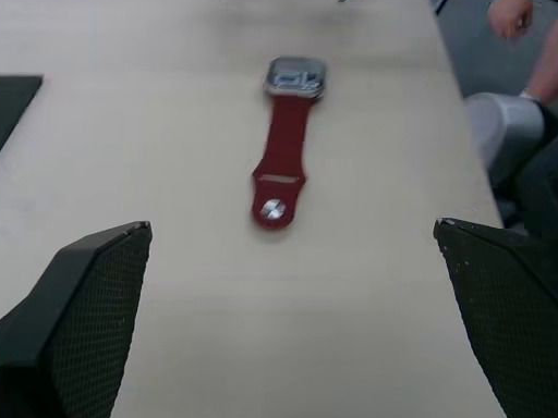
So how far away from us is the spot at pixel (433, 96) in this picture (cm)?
I'd estimate 25.7 centimeters.
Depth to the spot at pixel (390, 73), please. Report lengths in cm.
I'd say 26.9 centimeters.
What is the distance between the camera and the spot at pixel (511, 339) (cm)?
7.6 centimeters from the camera.
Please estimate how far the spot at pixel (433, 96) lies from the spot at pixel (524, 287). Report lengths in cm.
My estimate is 20.8 centimeters.
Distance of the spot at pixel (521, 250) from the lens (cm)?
Its depth is about 7.7 centimeters.
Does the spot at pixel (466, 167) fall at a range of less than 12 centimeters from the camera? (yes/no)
no
